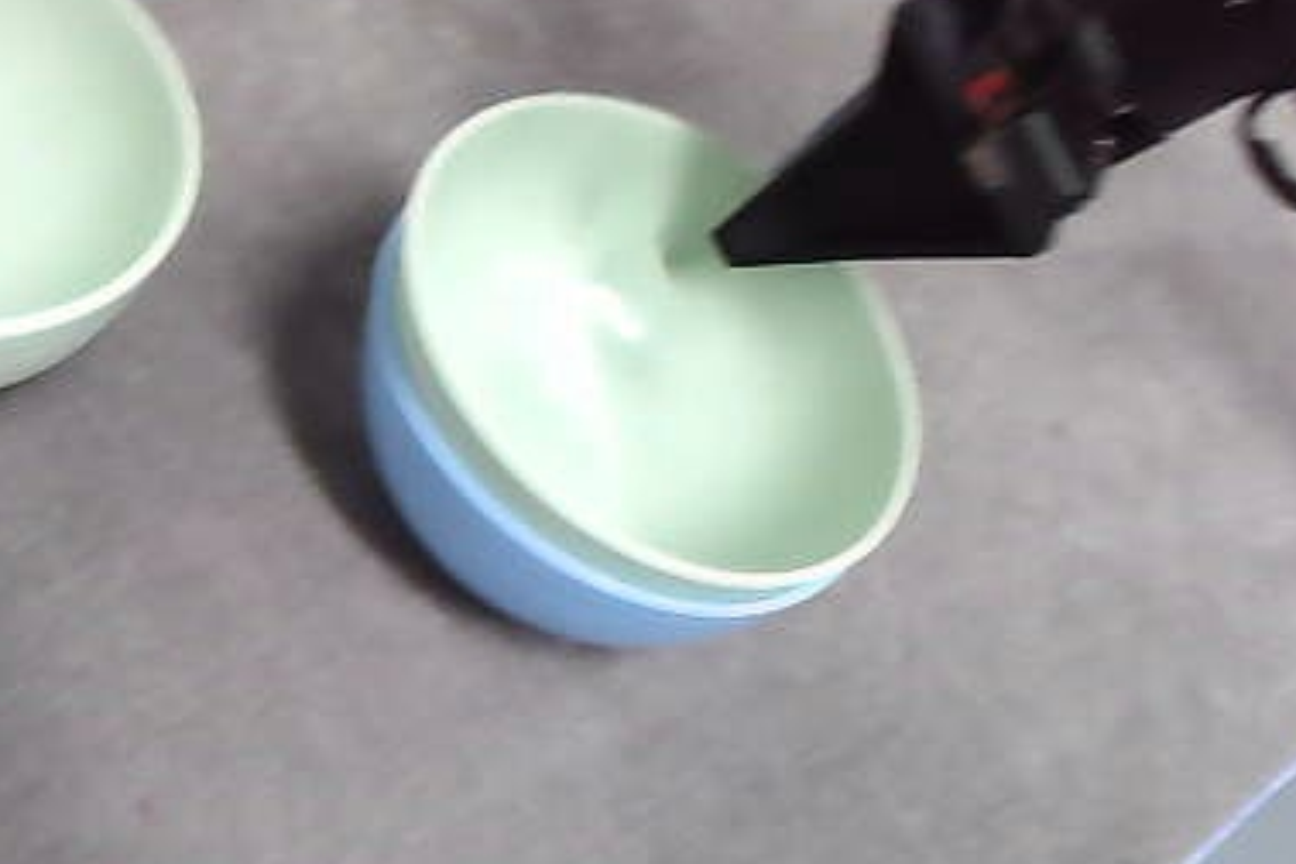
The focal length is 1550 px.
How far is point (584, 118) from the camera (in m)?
0.40
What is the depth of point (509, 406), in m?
0.42
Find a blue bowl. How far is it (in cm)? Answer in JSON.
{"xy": [457, 516], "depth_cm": 35.4}
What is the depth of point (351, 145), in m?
0.46
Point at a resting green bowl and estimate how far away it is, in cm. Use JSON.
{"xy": [701, 423], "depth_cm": 42.9}
